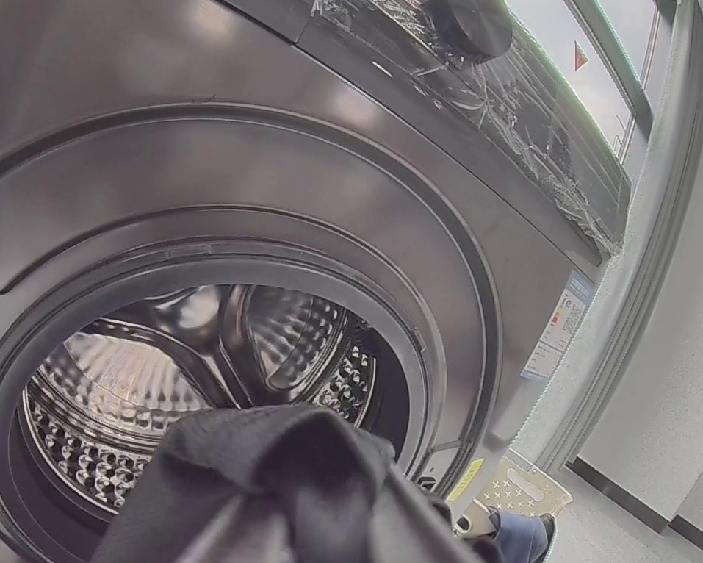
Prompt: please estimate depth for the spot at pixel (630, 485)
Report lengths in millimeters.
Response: about 1706 mm

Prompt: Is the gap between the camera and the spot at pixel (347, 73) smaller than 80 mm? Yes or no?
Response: no

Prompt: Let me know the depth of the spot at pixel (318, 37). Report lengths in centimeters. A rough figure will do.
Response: about 16 cm

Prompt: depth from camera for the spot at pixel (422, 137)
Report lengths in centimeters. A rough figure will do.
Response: about 21 cm

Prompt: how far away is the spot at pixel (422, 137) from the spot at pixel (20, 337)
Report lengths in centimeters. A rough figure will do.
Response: about 25 cm

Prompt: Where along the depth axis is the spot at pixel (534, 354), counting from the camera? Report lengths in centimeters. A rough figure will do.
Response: about 34 cm

